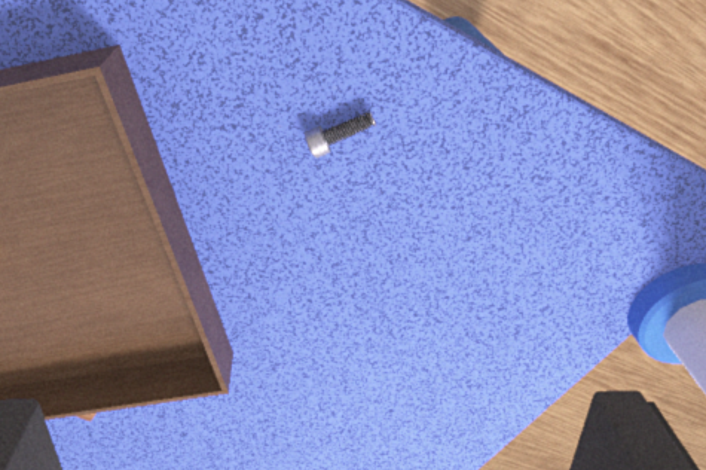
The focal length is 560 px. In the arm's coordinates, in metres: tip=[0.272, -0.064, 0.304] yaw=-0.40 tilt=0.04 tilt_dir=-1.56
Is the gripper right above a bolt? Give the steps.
Bolt: pixel (336, 133)
Where the gripper would land: (298, 36)
Offset right in the image ≈ 0.022 m
Offset up in the image ≈ -0.058 m
Image right, in the arm's axes = (cos(yaw), sin(yaw)) = (cos(-0.40), sin(-0.40)) = (0.921, -0.389)
Image up, in the arm's axes = (-sin(yaw), cos(yaw)) = (0.389, 0.921)
Move = offset right * image right + offset up * image up = 0.022 * (0.921, -0.389) + (-0.058) * (0.389, 0.921) = (-0.002, -0.062) m
Goal = tip + move = (0.272, -0.064) + (-0.002, -0.062) = (0.270, -0.126) m
Length of the move = sqrt((-0.002)^2 + (-0.062)^2) = 0.062 m
Lined up (within 0.02 m)? 0.062 >= 0.02, so no
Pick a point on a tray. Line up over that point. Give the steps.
Tray: pixel (51, 246)
Where the gripper would land: (298, 36)
Offset right in the image ≈ -0.184 m
Offset up in the image ≈ -0.147 m
Image right, in the arm's axes = (cos(yaw), sin(yaw)) = (cos(-0.40), sin(-0.40)) = (0.921, -0.389)
Image up, in the arm's axes = (-sin(yaw), cos(yaw)) = (0.389, 0.921)
Move = offset right * image right + offset up * image up = -0.184 * (0.921, -0.389) + (-0.147) * (0.389, 0.921) = (-0.227, -0.064) m
Goal = tip + move = (0.272, -0.064) + (-0.227, -0.064) = (0.045, -0.128) m
Length of the move = sqrt((-0.227)^2 + (-0.064)^2) = 0.236 m
Already lined up (within 0.02 m)? 0.236 >= 0.02, so no
